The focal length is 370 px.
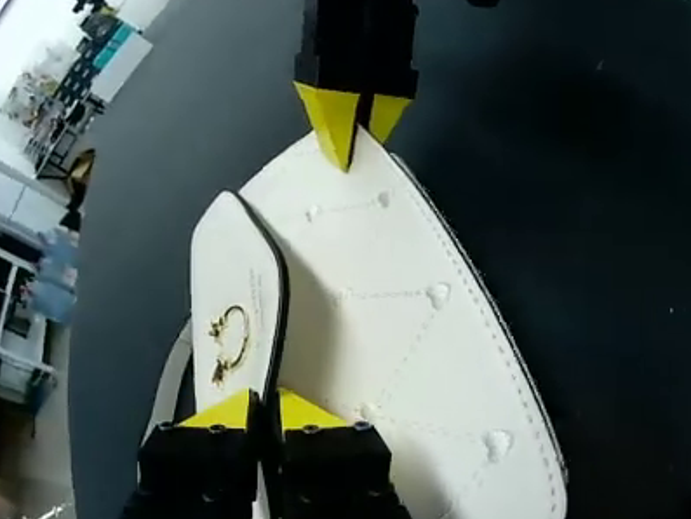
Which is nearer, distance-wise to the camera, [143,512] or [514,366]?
[143,512]

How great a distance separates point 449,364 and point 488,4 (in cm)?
18.2

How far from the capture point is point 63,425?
1987 mm

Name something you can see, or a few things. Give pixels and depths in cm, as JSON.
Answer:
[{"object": "gold clasp", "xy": [230, 343], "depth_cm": 15.6}]

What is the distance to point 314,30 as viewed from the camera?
0.138 metres

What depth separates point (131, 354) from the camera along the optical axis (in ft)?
0.974

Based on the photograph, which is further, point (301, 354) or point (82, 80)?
point (82, 80)

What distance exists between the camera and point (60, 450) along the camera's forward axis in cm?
188.7

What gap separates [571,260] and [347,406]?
4.49 inches

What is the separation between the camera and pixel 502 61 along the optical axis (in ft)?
0.660

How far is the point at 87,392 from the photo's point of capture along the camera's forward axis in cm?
31.7

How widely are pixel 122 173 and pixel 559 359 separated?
675mm

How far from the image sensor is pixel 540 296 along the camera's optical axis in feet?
0.474

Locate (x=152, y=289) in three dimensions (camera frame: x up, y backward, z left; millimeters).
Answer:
(-30, -321, 185)

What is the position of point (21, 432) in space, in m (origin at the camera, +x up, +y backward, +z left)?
(-1.902, -2.432, 3.288)

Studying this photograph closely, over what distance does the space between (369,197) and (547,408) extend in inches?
4.47

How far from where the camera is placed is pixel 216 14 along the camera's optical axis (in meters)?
0.713

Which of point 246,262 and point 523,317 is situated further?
point 246,262
